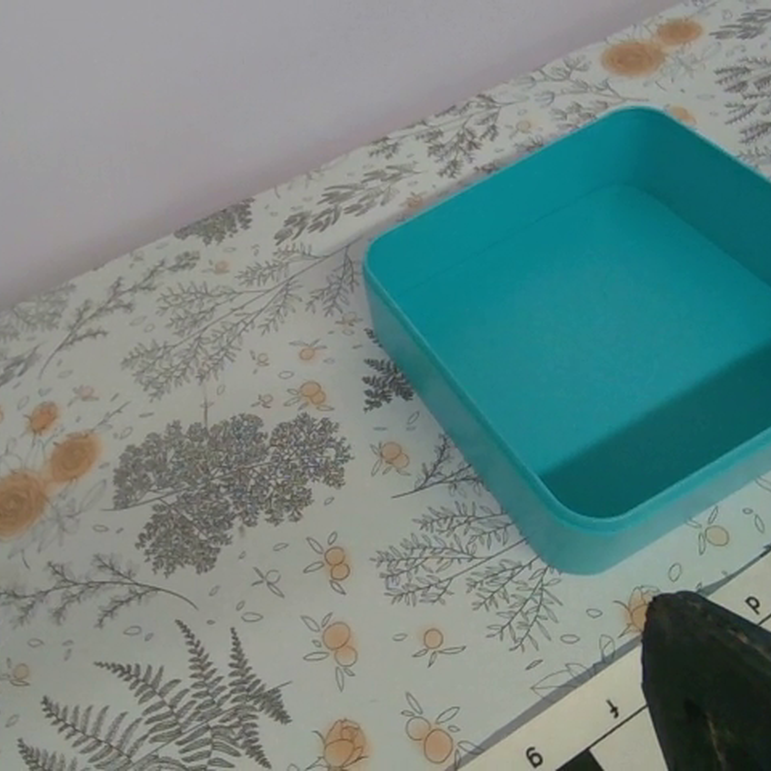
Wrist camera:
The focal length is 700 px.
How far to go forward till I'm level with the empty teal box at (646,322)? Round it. Around 27 cm.
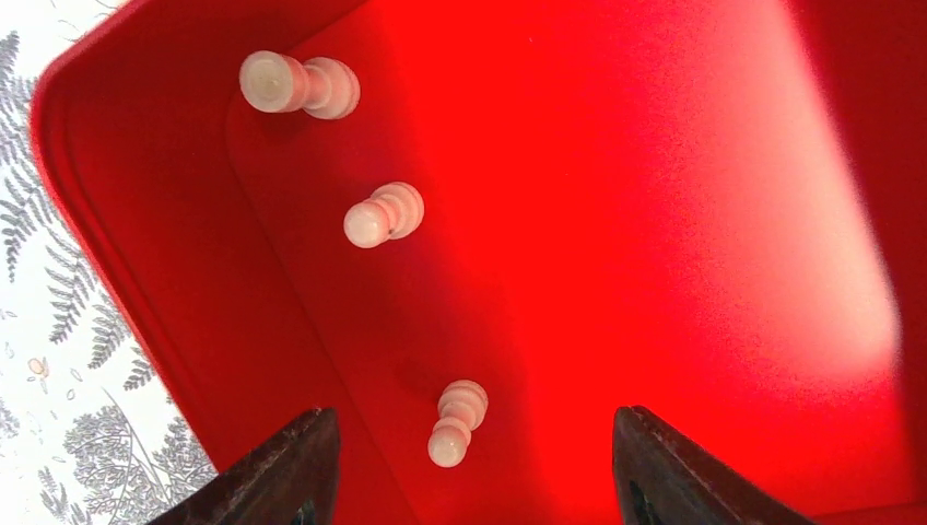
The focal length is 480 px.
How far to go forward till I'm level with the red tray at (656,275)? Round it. Around 4 cm.
